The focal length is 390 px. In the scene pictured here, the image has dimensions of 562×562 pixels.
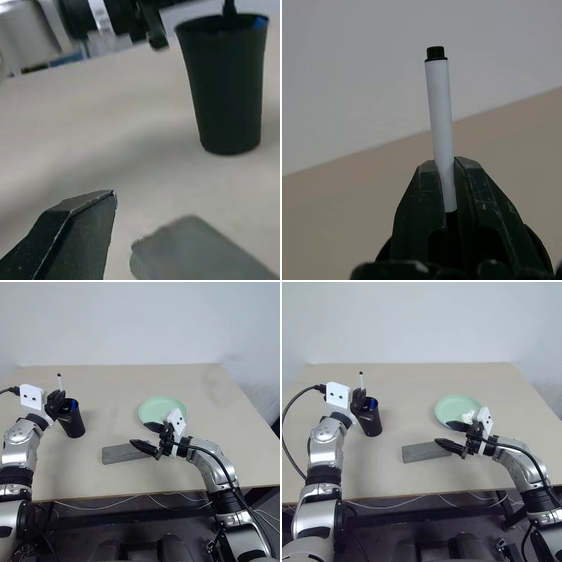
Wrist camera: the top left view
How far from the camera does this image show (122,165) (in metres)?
0.357

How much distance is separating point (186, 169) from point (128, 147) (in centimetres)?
7.4

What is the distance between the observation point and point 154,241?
217mm

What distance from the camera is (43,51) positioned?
0.297m

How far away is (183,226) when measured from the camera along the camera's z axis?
22.5 centimetres

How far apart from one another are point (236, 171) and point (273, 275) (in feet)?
0.452

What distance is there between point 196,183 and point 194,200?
0.88 inches

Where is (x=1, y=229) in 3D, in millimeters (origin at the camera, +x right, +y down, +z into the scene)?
(-104, 69, 311)

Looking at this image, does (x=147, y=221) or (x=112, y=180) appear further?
(x=112, y=180)

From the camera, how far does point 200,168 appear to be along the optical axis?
33.0cm

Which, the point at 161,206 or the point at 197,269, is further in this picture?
the point at 161,206

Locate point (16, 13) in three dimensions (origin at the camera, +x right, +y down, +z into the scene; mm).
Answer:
(-82, -85, 280)

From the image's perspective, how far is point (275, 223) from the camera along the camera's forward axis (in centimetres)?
25.2

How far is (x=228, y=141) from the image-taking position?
1.071ft

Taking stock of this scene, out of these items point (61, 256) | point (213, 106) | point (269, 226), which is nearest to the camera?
point (61, 256)

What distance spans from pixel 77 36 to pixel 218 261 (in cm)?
19.1

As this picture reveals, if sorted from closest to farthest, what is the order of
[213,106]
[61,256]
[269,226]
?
[61,256] → [269,226] → [213,106]

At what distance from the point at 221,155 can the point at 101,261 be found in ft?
0.846

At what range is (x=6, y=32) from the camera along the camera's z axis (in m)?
0.283

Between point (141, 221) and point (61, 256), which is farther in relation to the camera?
point (141, 221)

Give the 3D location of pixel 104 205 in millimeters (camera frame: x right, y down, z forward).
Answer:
(-8, 16, 97)

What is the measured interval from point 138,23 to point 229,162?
136 mm

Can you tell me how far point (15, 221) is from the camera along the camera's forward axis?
317mm
